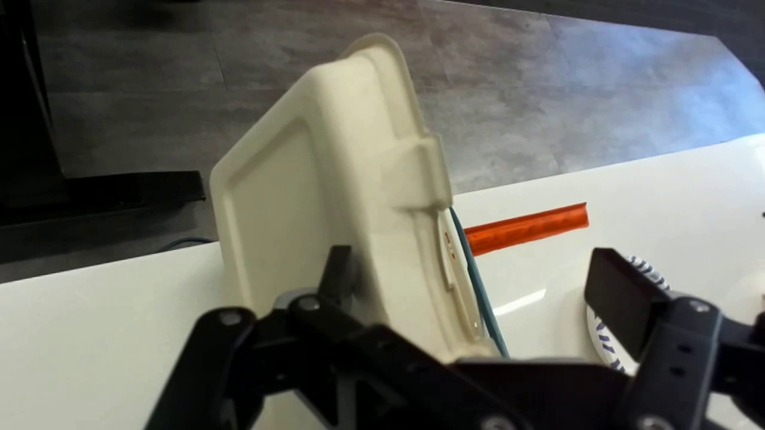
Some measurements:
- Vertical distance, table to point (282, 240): 4.7 inches
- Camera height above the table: 12.2 inches
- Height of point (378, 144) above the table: 7.0 inches
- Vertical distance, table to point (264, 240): 4.0 inches
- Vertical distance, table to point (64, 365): 0.0 inches
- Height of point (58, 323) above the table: 0.0 inches
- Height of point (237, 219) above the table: 3.1 inches
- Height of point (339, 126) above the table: 7.0 inches
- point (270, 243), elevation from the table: 4.2 inches
